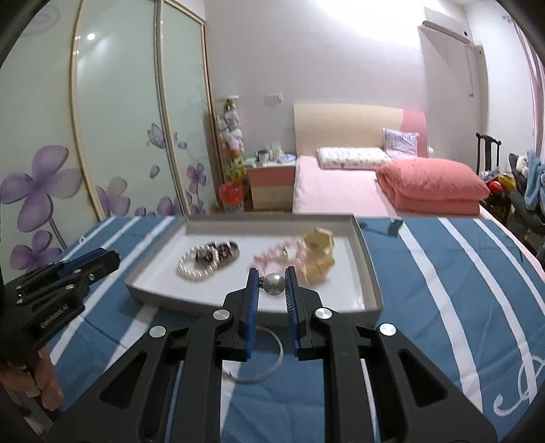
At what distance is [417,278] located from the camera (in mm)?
240

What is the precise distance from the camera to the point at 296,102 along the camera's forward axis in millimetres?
1909

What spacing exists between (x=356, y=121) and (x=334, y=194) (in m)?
1.107

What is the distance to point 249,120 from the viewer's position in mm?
2067

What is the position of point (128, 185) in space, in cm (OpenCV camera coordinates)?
(-87.1, -21.8, 104.4)

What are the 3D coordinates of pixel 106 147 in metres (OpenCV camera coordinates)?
(-0.911, -0.406, 0.835)

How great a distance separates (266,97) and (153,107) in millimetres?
1190

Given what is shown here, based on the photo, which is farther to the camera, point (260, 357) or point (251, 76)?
point (251, 76)

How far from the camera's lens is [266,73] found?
1796 millimetres

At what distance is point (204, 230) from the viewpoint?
0.402 m

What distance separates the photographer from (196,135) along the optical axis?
1.791 m

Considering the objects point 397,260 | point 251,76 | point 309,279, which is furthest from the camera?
point 251,76

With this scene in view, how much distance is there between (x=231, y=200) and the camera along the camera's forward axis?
2022 mm

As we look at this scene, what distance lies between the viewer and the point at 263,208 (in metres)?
2.154

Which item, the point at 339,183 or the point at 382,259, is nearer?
the point at 382,259

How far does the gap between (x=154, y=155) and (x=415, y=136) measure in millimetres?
2417

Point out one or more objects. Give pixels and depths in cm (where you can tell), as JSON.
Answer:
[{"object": "white pearl bracelet", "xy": [191, 269]}, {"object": "dark beaded band", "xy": [222, 252]}, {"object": "gold watch", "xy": [318, 254]}, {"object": "grey pearl earring", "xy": [273, 283], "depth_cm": 11.8}]

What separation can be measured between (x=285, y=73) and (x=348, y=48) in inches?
29.79
